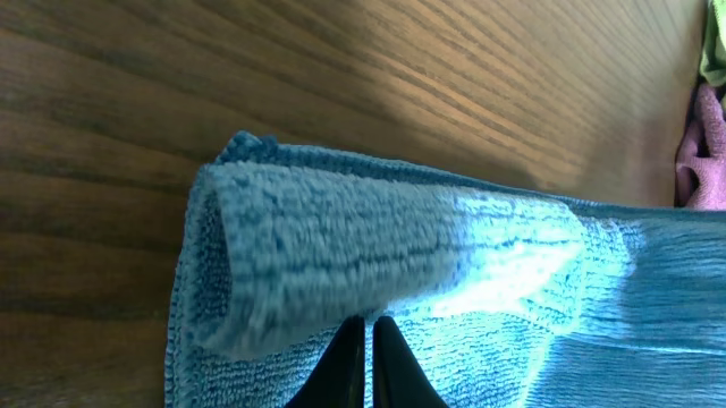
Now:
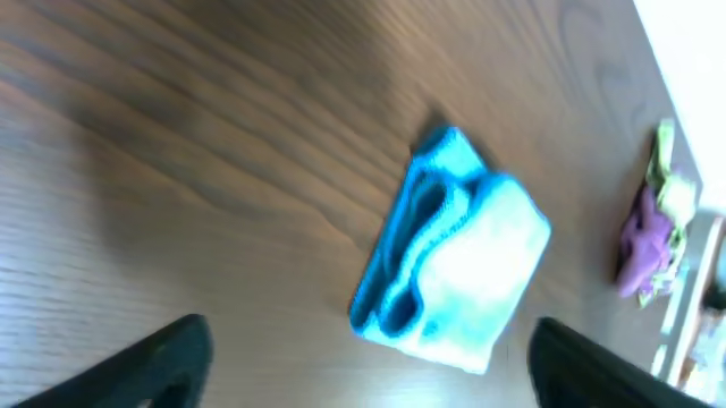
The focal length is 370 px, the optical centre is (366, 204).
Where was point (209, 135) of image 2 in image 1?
out of view
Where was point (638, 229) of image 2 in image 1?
[701, 153]
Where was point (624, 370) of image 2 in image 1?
on the gripper
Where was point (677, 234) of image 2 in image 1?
out of view
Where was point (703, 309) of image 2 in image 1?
out of view
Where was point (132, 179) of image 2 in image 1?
out of view
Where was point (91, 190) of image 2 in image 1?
out of view
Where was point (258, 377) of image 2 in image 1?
out of view
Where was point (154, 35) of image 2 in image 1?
out of view
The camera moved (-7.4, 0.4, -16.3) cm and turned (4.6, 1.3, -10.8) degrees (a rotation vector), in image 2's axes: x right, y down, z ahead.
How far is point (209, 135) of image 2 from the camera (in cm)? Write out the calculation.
Same point in image 1: out of view, so can't triangulate
Depth ≈ 15.5 cm
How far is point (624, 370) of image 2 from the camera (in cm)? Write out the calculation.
Same point in image 1: it moves with the camera, so can't triangulate
Depth ≈ 6.5 cm
